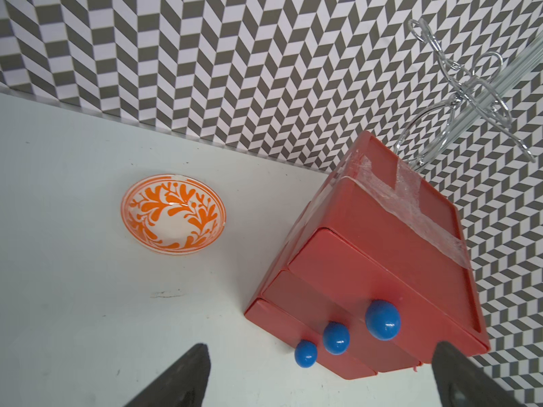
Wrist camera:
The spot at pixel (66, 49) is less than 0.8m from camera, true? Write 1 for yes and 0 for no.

1

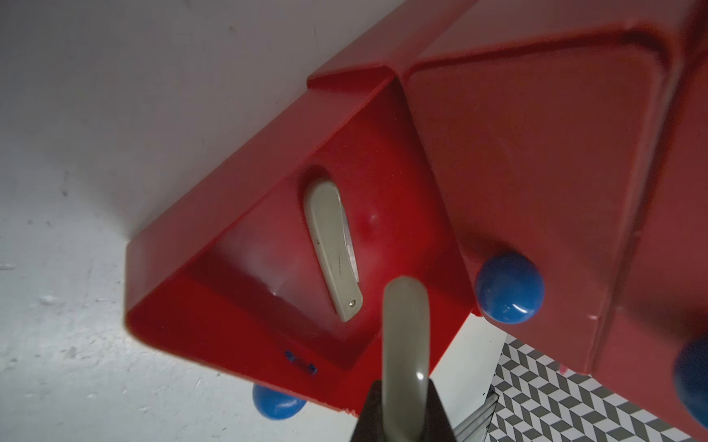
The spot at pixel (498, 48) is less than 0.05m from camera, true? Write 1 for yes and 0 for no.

0

